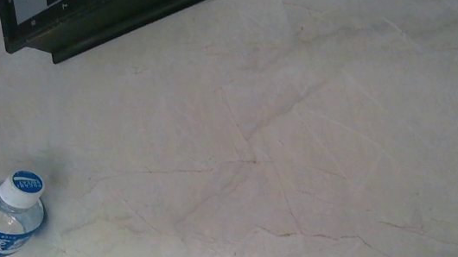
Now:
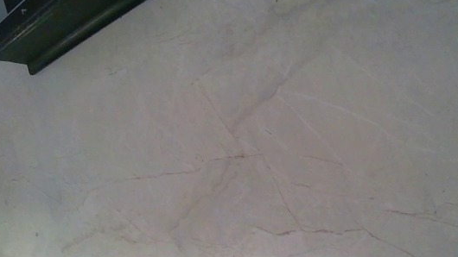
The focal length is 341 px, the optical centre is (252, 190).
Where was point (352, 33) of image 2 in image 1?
[365, 65]
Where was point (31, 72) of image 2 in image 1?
[54, 61]
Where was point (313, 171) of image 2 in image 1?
[318, 181]
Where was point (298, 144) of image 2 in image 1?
[307, 156]
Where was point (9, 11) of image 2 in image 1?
[49, 4]
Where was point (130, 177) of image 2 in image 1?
[142, 170]
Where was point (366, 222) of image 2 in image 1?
[361, 230]
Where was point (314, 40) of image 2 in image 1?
[332, 67]
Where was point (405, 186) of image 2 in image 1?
[398, 202]
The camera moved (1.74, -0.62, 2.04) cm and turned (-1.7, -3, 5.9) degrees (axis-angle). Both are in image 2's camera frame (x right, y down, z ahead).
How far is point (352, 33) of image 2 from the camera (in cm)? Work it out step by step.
Same point in image 1: (365, 65)
Lens distortion: small
With the camera's turn undone = (365, 65) rotated by (1.7, 3, -5.9) degrees = (372, 39)
Parallax in x = 372 − 352 = 20 px
Pixels from centre = 372 − 252 = 120 px
Depth = (focal length × move right − pixels from centre × move ahead) ÷ parallax = (341 × 1.74 − 120 × 2.04) ÷ 20 = (593.34 − 244.8) ÷ 20 = 348.54 ÷ 20 = 17.4 cm
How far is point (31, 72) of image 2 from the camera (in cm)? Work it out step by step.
Same point in image 1: (54, 61)
Lens distortion: small
With the camera's turn undone = (54, 61) rotated by (1.7, 3, -5.9) degrees = (63, 73)
Parallax in x = 63 − 31 = 32 px
Pixels from centre = 63 − 252 = -189 px
Depth = (focal length × move right − pixels from centre × move ahead) ÷ parallax = (341 × 1.74 − (-189) × 2.04) ÷ 32 = (593.34 − (-385.56)) ÷ 32 = 978.9 ÷ 32 = 30.6 cm
